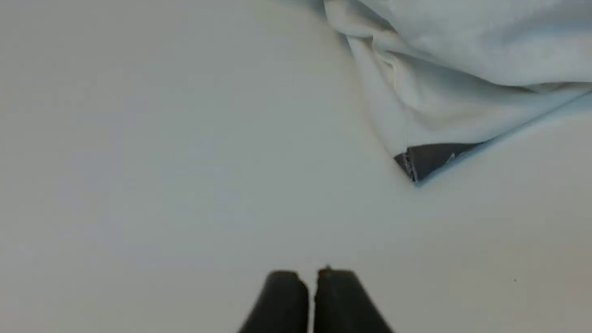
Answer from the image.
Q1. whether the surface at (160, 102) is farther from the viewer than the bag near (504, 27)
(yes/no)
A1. yes

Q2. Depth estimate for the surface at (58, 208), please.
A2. ~0.326 metres

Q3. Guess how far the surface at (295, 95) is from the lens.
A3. ~0.367 metres

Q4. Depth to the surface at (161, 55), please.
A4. ~0.405 metres

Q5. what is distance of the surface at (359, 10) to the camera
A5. ~0.354 metres

